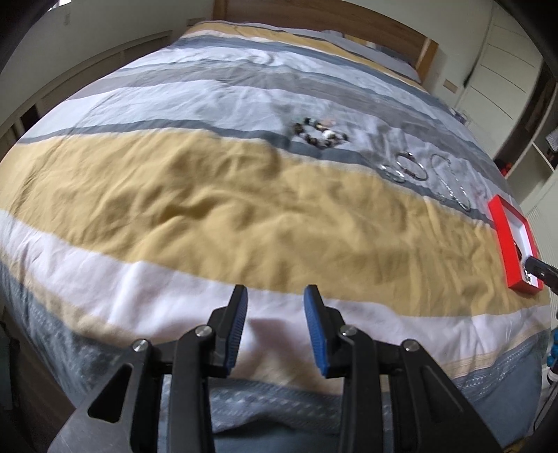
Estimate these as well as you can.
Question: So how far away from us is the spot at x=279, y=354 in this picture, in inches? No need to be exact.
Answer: 5

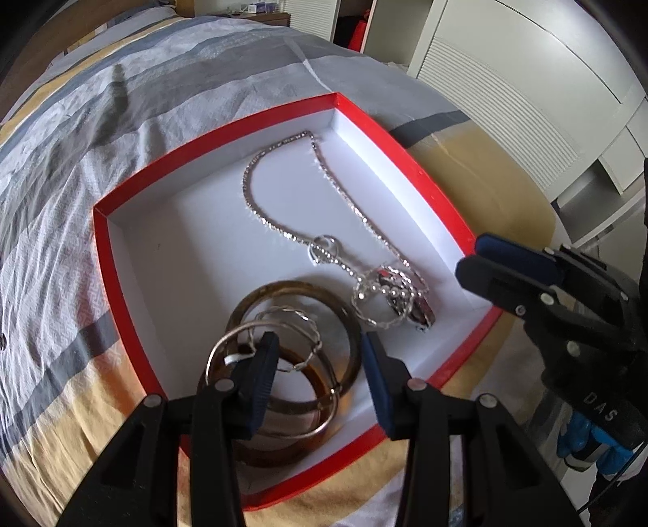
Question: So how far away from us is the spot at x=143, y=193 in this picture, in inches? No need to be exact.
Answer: 5

